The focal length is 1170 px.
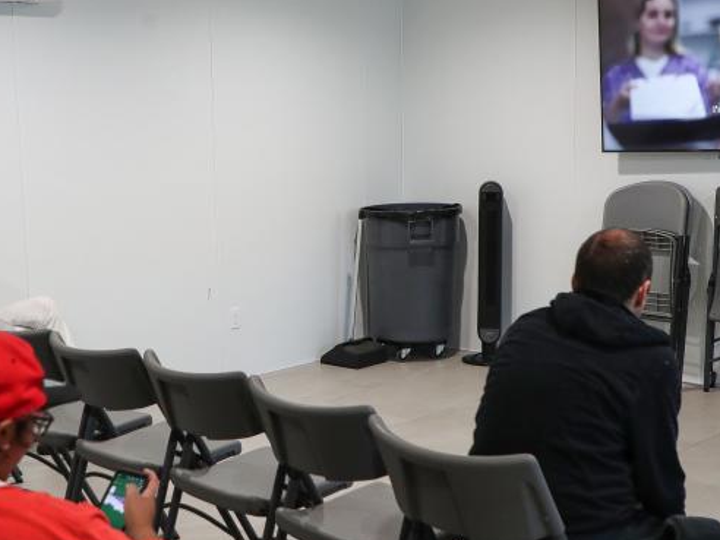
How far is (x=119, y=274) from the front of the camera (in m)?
6.40

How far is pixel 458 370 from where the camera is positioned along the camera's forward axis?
24.0 feet

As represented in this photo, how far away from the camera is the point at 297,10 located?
23.9ft

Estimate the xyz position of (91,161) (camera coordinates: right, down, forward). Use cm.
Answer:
(-145, -59, 622)

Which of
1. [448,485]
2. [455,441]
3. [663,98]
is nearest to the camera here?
[448,485]

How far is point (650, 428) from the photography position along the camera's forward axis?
272 centimetres

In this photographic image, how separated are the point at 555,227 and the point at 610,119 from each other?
2.55 ft

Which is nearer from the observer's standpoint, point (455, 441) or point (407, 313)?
point (455, 441)

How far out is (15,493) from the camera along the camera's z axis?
6.03 feet

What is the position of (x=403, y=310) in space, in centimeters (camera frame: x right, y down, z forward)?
(27, 26, 747)

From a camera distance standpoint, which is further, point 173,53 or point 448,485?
point 173,53

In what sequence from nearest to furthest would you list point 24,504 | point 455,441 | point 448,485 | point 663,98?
point 24,504 < point 448,485 < point 455,441 < point 663,98

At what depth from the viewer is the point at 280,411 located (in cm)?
305

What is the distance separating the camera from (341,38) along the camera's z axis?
7.58 m

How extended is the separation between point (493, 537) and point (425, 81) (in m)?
5.66

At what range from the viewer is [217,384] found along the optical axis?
3.30 m

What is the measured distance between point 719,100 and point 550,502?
4.55 meters

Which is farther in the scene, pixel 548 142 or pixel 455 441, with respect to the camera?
pixel 548 142

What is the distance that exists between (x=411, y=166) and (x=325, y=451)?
521 centimetres

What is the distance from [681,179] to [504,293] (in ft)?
4.55

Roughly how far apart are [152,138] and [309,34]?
1396mm

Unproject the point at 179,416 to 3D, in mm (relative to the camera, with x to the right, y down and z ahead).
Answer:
(-539, 437, 3452)

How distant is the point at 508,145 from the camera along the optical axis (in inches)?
298
